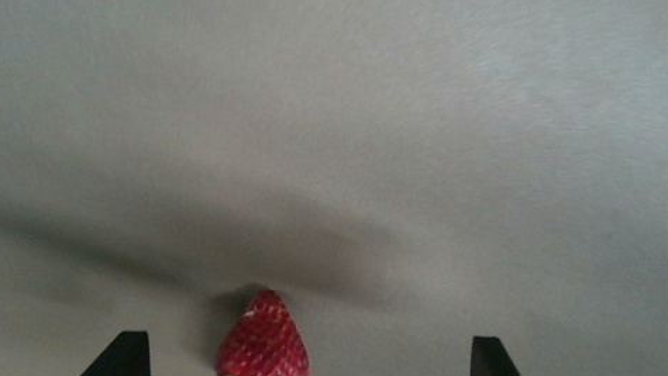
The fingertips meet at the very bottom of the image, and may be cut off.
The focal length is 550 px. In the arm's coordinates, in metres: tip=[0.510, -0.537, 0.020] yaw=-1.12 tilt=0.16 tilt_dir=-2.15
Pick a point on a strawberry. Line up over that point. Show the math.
Strawberry: at (264, 355)
Going straight down, the gripper lands at: (310, 348)
Gap right in the picture ≈ -0.014 m
Gap up in the picture ≈ 0.006 m
Picture right, in the arm's axes = (cos(yaw), sin(yaw)) = (cos(-1.12), sin(-1.12)) = (0.436, -0.900)
Picture up, in the arm's axes = (-sin(yaw), cos(yaw)) = (0.900, 0.436)
Move = gap right × picture right + gap up × picture up = -0.014 × (0.436, -0.900) + 0.006 × (0.900, 0.436) = (-0.001, 0.015) m
Goal = tip + move = (0.510, -0.537) + (-0.001, 0.015) = (0.509, -0.522) m
Distance to move = √((-0.001)² + 0.015²) = 0.015 m
Lined up already (within 0.02 m)? 0.015 < 0.02, so yes
